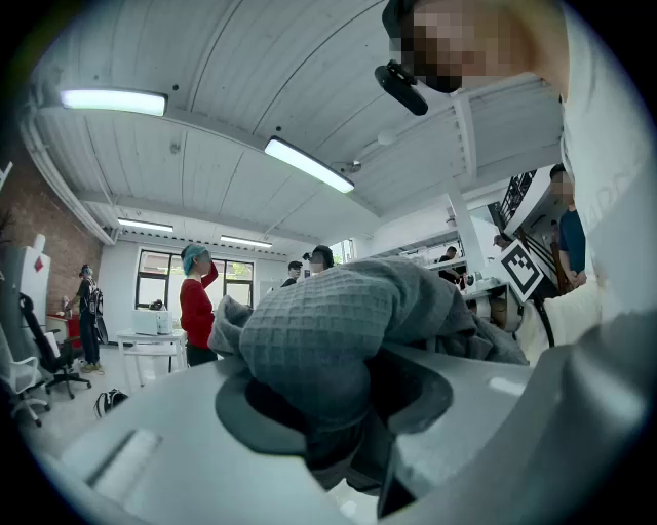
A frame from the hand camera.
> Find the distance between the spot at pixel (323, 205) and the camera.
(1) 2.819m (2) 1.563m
1
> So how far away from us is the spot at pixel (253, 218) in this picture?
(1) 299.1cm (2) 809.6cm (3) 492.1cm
1
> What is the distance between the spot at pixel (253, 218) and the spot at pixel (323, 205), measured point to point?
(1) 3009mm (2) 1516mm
2
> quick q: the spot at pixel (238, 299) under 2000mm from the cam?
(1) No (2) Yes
1
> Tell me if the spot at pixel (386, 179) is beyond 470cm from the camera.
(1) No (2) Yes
1
